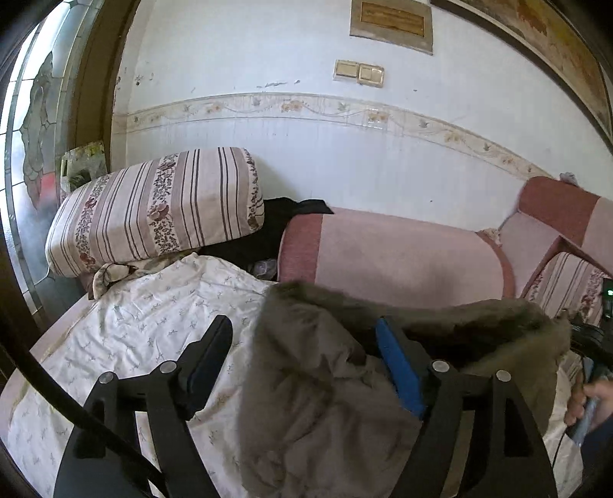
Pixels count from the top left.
1. how far the surface at [153, 185] from the surface at [435, 200]
Give it in centimeters.
92.5 cm.
2. how far away is the surface at [363, 272] from the camera in this shot
Give it in centimeters.
57.6 cm.
3. Distance between the surface at [292, 140] and the surface at [363, 272] please
Give it in centimeters.
49.7 cm.
4. distance from the surface at [304, 107] to the surface at [201, 100]? Give it in centimeters.
39.6 cm.
5. what is distance of the surface at [435, 200] to the camera
Give it in centimeters.
75.9 cm.
6. I need to know which is nearer the camera, the surface at [153, 185] or the surface at [292, 140].
The surface at [153, 185].
